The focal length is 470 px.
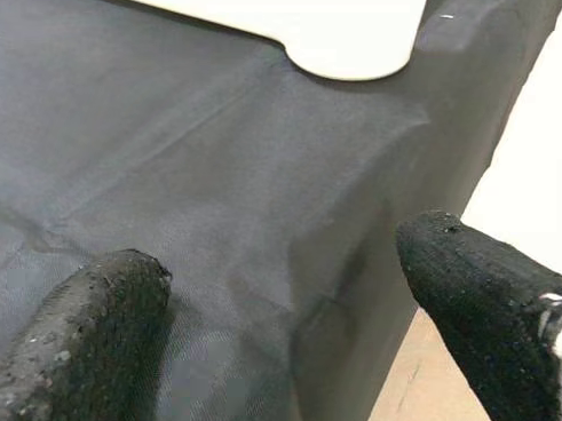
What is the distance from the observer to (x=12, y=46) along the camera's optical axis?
22.4cm

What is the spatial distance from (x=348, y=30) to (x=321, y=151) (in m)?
0.07

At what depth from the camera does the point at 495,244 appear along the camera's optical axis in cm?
8.2

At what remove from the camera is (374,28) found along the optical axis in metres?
0.21

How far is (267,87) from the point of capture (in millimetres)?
193

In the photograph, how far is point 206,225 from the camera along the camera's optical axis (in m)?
0.14

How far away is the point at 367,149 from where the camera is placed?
16.7cm

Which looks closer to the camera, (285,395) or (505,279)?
(505,279)

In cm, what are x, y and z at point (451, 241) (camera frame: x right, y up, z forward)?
(3.1, -0.6, 8.6)

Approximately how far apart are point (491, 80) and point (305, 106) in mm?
110

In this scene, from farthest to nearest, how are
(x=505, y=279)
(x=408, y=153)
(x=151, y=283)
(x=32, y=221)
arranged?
(x=408, y=153)
(x=32, y=221)
(x=151, y=283)
(x=505, y=279)

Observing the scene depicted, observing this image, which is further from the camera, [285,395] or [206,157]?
[206,157]

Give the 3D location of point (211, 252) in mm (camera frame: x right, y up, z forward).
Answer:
(-19, -12, 129)

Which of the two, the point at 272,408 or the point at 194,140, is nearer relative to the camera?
the point at 272,408

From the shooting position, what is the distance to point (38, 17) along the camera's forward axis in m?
0.25

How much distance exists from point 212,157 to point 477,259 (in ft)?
0.34

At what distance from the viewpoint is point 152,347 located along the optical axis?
10.6 centimetres

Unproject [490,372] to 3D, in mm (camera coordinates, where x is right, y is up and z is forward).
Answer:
(34, -26, 76)

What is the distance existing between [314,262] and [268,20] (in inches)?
5.34

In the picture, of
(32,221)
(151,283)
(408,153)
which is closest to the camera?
(151,283)

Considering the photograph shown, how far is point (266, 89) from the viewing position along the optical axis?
19.2cm

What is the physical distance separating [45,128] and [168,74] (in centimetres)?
5.6
